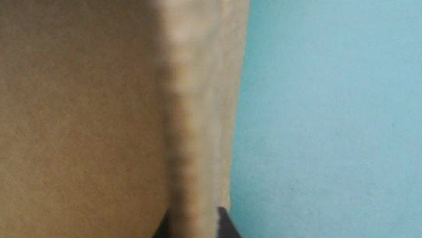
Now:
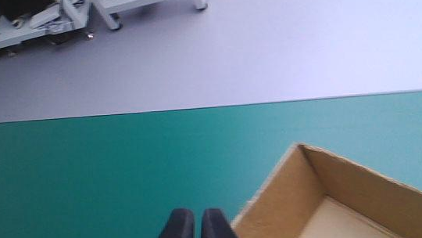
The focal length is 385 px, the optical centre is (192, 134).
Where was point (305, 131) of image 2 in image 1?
out of view
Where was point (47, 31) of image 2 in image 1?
out of view
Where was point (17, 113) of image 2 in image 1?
out of view
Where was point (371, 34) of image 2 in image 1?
out of view
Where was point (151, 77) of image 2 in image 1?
out of view
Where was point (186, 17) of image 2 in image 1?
out of view
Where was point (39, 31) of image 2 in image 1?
out of view
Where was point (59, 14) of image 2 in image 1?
out of view
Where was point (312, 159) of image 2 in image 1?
out of view
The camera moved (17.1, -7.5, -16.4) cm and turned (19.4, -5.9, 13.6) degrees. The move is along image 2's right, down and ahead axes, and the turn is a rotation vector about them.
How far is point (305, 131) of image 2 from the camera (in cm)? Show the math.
Same point in image 1: out of view, so can't triangulate
Depth ≈ 56.5 cm
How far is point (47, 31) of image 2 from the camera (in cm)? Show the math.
Same point in image 1: out of view, so can't triangulate
Depth ≈ 213.3 cm
